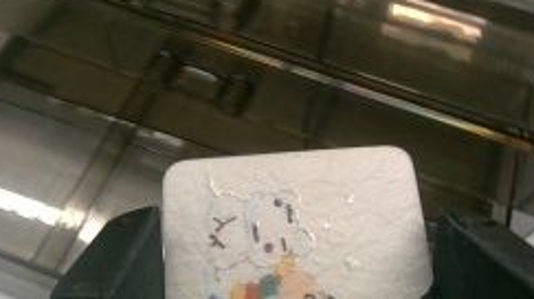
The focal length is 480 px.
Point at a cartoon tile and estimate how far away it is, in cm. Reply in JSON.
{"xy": [297, 245], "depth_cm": 8.7}
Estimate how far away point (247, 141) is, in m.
0.204
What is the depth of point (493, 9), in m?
0.106
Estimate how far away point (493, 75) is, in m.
0.120
